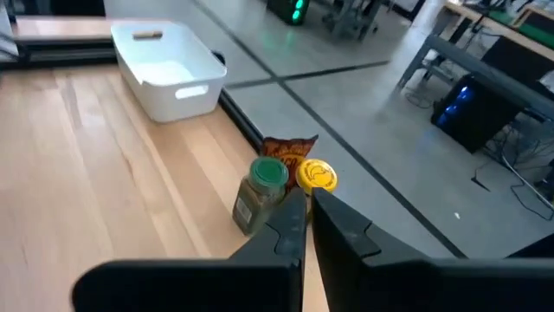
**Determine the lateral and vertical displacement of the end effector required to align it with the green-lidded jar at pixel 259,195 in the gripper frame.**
3.0 cm to the left and 9.9 cm down.

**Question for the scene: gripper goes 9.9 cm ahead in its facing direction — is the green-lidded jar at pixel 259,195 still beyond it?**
Yes.

